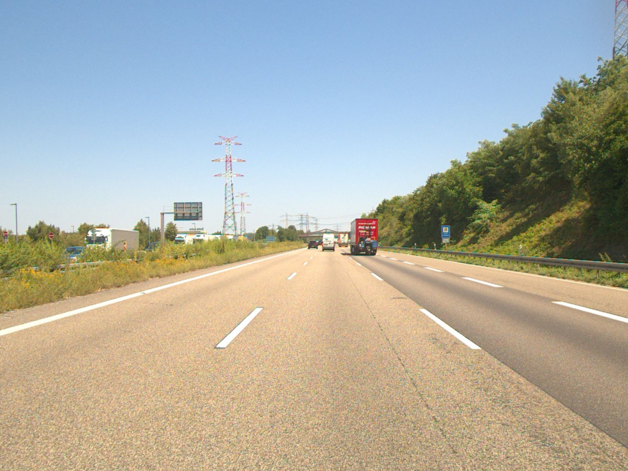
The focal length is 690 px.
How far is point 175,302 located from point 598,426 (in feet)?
41.9

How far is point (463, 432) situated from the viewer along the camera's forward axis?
5.59m

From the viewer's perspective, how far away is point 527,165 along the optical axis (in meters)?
70.5

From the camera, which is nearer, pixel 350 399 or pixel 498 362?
pixel 350 399

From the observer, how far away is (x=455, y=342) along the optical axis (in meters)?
10.4

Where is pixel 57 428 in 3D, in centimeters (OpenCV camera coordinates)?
(-207, 149, 568)

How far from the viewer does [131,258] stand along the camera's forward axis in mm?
29387

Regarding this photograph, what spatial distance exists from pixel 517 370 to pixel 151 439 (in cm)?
465

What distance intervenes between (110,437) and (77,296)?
46.5 feet

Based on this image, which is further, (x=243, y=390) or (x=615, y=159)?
(x=615, y=159)

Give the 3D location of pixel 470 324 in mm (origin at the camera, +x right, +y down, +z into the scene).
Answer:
(2881, 1571, 12649)

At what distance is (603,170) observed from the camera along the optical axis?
35472 millimetres

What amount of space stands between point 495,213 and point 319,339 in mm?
63693

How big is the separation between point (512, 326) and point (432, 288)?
10.1 metres

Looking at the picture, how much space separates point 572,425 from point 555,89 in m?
56.0

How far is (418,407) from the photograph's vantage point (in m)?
6.41

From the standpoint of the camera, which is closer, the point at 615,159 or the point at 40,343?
the point at 40,343

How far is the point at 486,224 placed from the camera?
70.9 meters

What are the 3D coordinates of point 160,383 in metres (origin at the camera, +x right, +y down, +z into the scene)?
(-1.63, 1.49, 7.43)

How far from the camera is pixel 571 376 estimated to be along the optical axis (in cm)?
785

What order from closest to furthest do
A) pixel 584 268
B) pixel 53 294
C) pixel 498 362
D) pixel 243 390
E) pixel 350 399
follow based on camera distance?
pixel 350 399 → pixel 243 390 → pixel 498 362 → pixel 53 294 → pixel 584 268

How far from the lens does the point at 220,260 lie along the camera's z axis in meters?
43.3

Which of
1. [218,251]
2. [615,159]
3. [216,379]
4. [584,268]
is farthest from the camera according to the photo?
[218,251]
